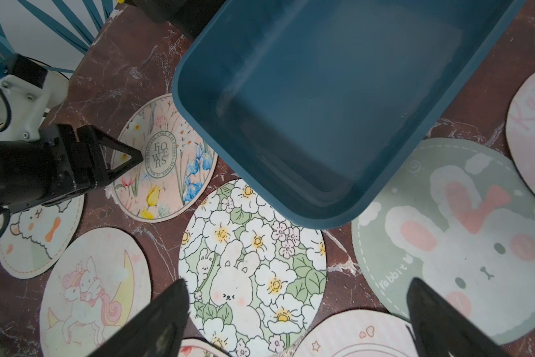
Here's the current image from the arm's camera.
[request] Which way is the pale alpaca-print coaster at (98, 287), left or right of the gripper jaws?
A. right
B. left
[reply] B.
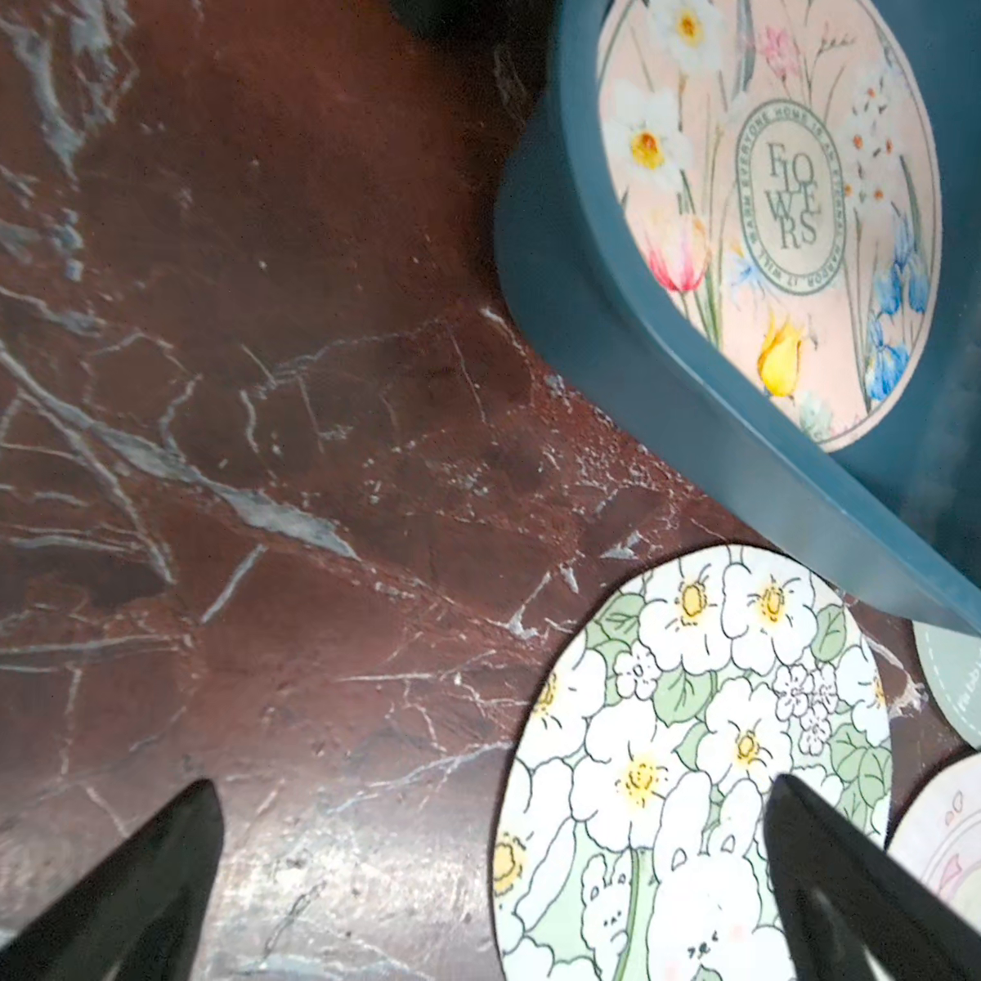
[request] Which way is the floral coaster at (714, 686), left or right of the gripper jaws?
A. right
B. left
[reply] A.
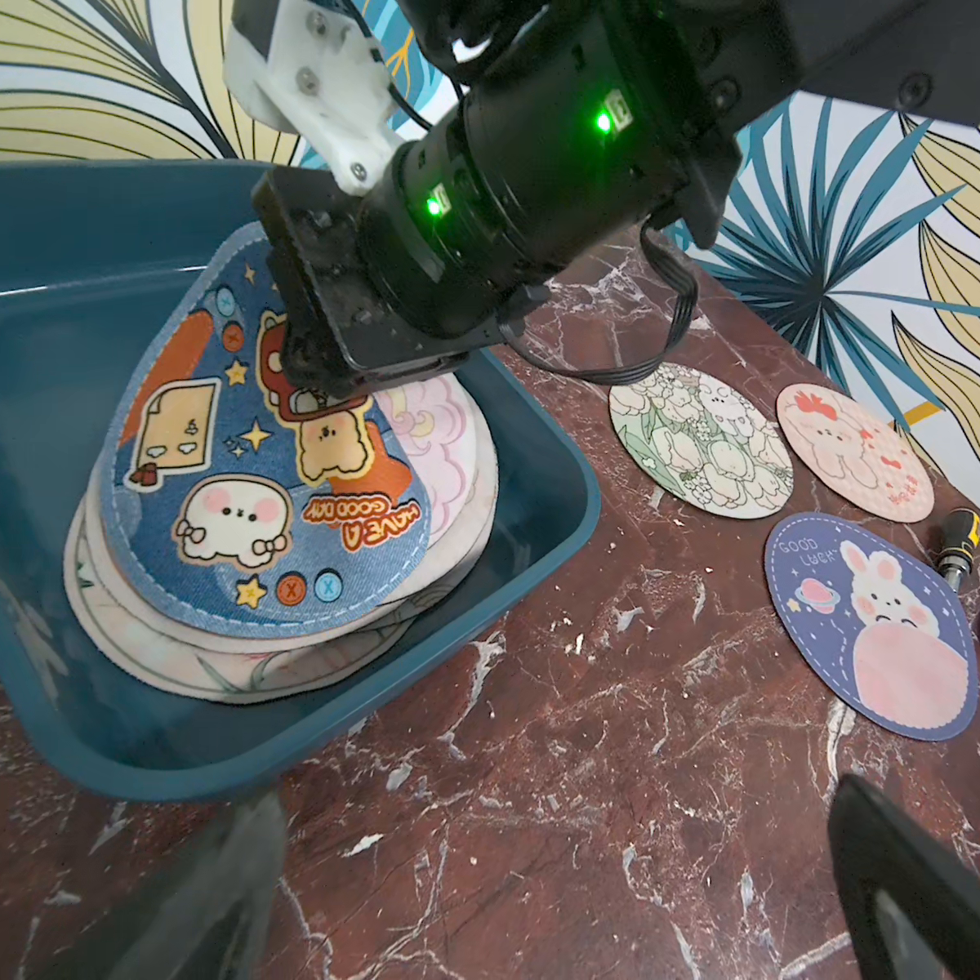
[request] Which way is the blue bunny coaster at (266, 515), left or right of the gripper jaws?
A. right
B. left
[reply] B.
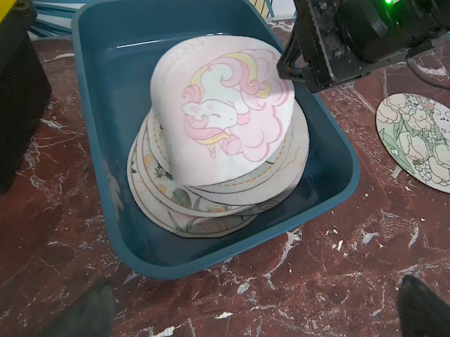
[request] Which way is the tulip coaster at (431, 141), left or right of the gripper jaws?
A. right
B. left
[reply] A.
